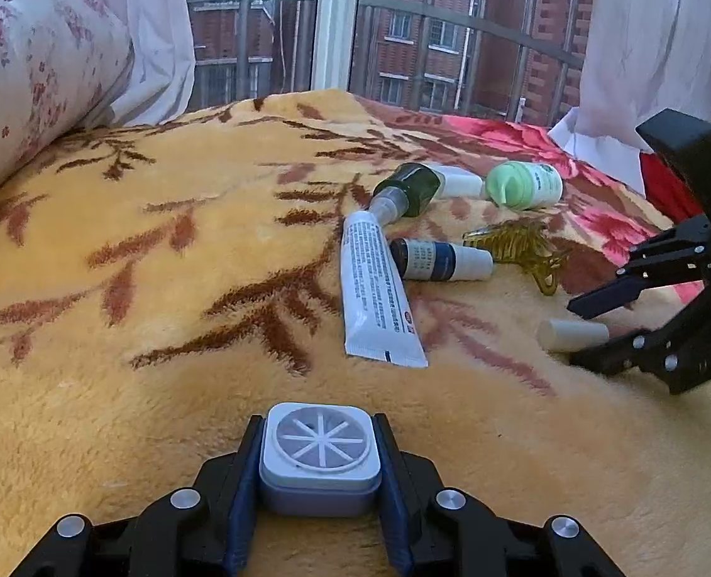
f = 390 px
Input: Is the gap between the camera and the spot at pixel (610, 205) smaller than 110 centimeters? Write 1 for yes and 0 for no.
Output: 1
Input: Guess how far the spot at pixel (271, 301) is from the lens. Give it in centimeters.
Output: 17.6 centimeters.
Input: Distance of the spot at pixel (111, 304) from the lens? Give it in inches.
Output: 6.2 inches.
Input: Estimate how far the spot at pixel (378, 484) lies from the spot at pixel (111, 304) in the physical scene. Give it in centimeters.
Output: 14.6 centimeters.
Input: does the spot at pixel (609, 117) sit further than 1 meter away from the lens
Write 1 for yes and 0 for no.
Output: 0
